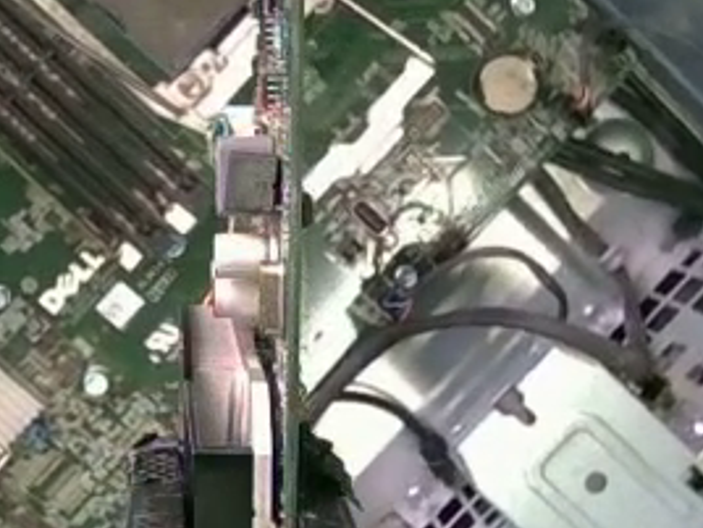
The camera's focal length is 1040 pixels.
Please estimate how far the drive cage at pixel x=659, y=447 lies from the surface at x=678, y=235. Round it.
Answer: 12 centimeters
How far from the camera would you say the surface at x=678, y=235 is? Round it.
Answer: 40 centimeters
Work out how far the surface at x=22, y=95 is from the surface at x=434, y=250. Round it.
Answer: 15 centimeters
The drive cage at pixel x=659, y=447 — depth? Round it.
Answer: 30 centimeters
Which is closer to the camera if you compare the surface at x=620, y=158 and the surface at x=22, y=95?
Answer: the surface at x=22, y=95
